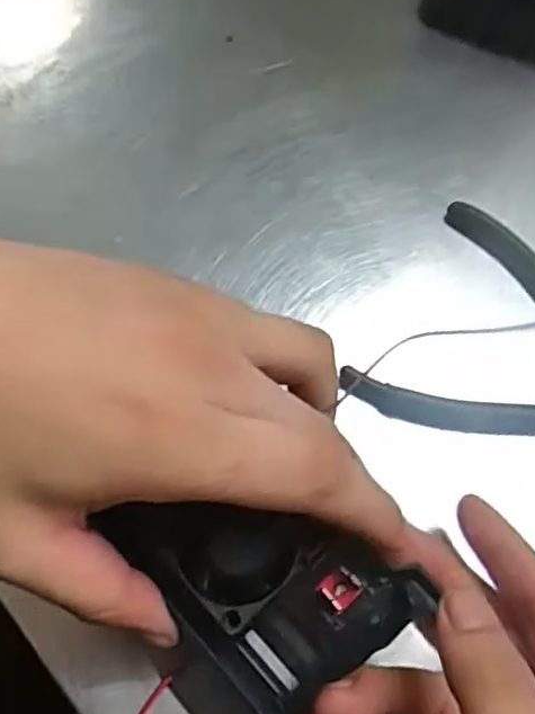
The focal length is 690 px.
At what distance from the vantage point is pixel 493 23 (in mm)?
359

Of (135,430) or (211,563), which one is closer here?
(135,430)

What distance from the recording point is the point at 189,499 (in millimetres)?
190

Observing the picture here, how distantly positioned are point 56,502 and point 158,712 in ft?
0.312

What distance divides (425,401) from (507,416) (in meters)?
0.035

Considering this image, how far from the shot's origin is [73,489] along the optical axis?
189 millimetres

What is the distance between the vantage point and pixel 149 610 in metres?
0.218

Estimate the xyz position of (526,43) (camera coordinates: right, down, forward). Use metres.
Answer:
(0.139, -0.169, 0.360)

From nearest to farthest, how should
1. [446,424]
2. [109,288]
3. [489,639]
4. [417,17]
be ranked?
1. [489,639]
2. [109,288]
3. [446,424]
4. [417,17]

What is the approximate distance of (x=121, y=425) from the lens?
0.183m

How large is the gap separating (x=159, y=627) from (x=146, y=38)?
304 mm

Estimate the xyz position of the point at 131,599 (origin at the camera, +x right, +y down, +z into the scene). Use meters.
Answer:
(-0.042, 0.074, 0.215)

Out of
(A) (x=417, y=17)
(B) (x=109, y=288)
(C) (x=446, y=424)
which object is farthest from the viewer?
(A) (x=417, y=17)

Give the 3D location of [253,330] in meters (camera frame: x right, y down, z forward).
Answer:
(-0.004, -0.008, 0.215)

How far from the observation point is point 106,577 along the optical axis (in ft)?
0.690

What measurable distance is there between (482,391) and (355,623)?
0.555 metres

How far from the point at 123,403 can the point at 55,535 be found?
47 millimetres

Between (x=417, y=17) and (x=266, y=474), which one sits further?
(x=417, y=17)

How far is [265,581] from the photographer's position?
0.219 meters

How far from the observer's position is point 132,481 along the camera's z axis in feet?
0.613

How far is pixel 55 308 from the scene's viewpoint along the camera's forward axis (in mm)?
198

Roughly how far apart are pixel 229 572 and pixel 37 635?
3.11 inches

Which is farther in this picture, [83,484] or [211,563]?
[211,563]
